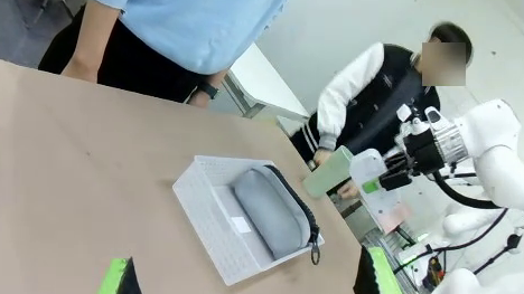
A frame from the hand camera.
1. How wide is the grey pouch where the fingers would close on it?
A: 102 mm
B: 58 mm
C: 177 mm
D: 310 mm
A
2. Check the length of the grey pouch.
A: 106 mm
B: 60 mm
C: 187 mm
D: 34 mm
C
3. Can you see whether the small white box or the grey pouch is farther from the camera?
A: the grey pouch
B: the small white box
A
